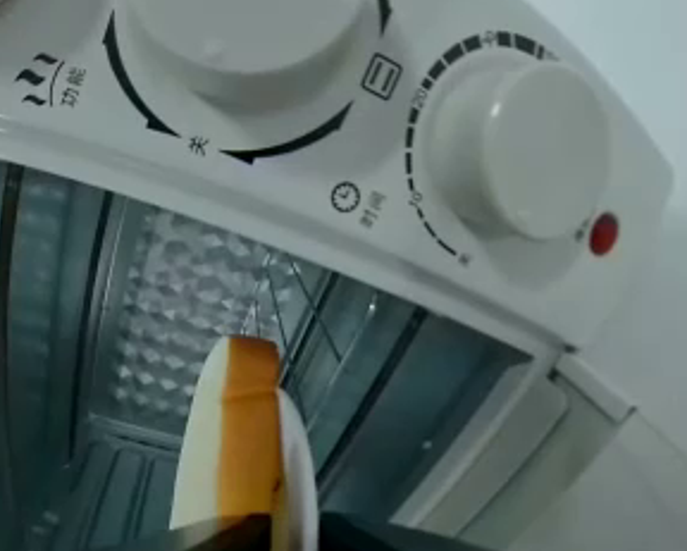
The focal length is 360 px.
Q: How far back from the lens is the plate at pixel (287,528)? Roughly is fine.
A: Estimated at 0.09 metres.
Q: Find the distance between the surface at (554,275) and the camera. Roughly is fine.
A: That's 0.09 metres.
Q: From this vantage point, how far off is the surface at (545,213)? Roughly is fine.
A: About 0.07 metres.
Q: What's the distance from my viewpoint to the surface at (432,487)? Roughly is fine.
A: It's roughly 0.12 metres from the lens.
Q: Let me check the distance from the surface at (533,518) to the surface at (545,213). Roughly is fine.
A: Just about 0.11 metres.
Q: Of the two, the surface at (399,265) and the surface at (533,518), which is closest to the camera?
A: The surface at (399,265) sits closer.
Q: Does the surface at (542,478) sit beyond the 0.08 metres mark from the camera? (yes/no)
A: Yes
